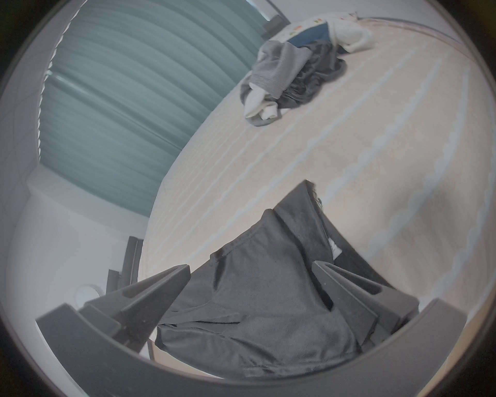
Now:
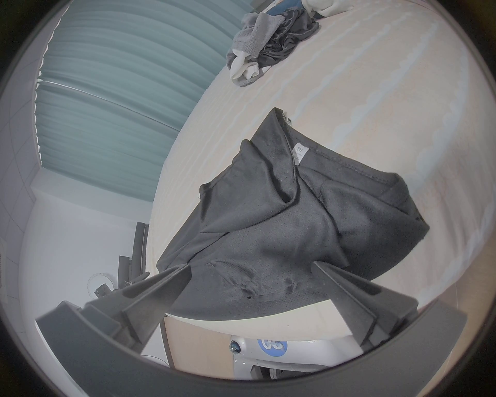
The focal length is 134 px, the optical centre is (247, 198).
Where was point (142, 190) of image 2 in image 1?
[137, 204]
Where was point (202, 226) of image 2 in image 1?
[215, 295]
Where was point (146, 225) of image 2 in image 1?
[139, 240]
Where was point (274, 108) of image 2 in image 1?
[305, 181]
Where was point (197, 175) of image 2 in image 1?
[201, 222]
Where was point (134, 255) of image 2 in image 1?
[124, 270]
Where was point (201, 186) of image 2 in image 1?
[213, 254]
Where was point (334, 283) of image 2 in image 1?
on the gripper
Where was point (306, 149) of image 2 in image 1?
[340, 250]
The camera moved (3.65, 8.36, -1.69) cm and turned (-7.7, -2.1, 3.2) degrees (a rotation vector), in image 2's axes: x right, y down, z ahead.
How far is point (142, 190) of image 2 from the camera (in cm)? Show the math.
Match in image 1: (137, 204)
Lens distortion: too large to triangulate
Estimated depth ~ 203.5 cm
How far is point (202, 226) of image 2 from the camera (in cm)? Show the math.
Match in image 1: (215, 295)
Lens distortion: too large to triangulate
Estimated depth ~ 22.3 cm
